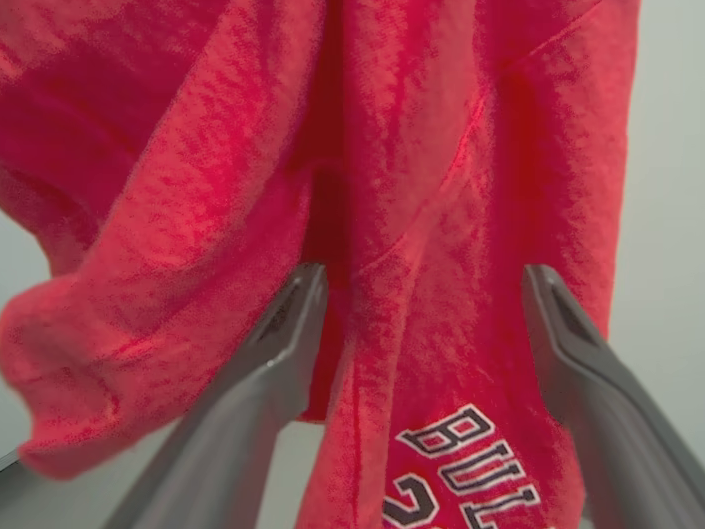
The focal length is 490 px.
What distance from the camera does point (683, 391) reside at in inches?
21.85

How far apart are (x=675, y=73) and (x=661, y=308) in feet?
0.860

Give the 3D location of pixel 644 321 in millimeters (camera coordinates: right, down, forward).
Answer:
(346, 69, 551)

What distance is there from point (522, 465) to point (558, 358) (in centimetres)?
7.3

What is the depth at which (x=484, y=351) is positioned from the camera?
0.135 metres

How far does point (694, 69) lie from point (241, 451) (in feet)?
1.813

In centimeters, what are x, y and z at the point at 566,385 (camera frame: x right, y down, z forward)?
(3.5, 2.0, 7.8)

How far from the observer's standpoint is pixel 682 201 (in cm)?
48.7

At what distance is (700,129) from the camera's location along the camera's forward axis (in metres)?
0.454

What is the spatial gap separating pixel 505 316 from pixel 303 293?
0.063 m

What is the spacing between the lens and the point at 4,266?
56.2 cm

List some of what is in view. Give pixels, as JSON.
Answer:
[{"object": "shirt", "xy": [368, 130]}]

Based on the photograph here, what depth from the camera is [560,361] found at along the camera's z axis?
0.080 meters

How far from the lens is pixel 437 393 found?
0.134 metres

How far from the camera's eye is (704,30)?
42.1 centimetres

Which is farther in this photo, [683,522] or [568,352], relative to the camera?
[568,352]
